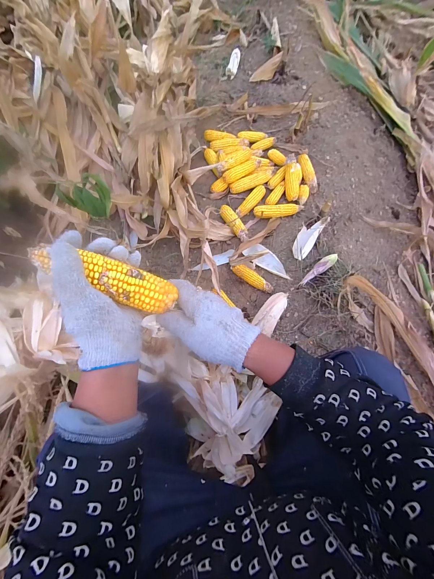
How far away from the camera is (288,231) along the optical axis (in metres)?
0.956

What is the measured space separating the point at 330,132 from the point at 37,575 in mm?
1466

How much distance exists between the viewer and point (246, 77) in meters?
1.247

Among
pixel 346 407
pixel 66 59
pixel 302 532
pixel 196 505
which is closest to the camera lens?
pixel 302 532

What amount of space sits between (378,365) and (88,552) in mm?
413

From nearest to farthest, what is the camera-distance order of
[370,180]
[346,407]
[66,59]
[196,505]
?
1. [346,407]
2. [196,505]
3. [66,59]
4. [370,180]

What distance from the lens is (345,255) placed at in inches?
35.22

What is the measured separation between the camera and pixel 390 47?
138.9 centimetres

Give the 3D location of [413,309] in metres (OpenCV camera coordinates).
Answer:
(0.689, 0.069, 0.841)

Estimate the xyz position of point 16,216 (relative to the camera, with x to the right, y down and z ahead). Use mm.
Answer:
(-691, -251, 826)

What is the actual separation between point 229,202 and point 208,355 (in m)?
0.837

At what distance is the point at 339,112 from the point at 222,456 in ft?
5.006

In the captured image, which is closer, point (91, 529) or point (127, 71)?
point (91, 529)

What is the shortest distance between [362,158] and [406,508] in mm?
1262

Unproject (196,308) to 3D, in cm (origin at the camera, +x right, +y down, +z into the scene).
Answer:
(-2.7, 2.4, 30.7)

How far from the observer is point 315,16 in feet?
4.319

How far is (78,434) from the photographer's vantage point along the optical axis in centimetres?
24.9

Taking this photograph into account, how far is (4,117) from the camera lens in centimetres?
72.4

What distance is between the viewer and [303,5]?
1357 mm

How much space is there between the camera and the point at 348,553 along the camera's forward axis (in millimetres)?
195

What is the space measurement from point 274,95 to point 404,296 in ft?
3.704

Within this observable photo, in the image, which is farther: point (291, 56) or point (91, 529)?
point (291, 56)

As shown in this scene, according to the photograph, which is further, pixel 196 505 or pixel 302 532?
pixel 196 505
